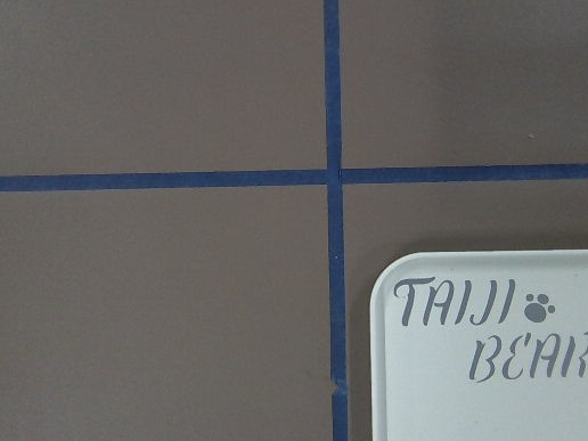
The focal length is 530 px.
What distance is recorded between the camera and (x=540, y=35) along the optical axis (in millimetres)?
347

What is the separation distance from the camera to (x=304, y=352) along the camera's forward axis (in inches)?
13.58

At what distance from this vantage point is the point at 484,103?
347mm

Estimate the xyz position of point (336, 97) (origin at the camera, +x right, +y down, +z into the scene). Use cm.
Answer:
(2.8, -8.0, 34.4)

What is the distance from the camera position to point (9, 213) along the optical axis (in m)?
0.341

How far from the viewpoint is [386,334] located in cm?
34.3

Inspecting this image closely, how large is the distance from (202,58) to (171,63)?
0.066 ft

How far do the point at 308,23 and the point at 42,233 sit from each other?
0.219 m

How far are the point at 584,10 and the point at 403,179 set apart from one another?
6.30 inches

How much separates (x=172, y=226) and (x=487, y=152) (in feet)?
0.688

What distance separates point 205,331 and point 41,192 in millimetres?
140

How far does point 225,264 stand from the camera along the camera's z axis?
1.128 feet

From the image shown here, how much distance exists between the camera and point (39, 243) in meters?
0.341

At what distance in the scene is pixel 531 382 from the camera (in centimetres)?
34.5

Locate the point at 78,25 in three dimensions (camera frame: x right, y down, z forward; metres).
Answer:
(-0.139, -0.126, 0.340)

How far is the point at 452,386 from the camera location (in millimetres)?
344

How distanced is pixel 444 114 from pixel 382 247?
0.313 ft

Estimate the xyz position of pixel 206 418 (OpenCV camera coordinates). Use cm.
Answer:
(-5.7, 13.0, 34.4)
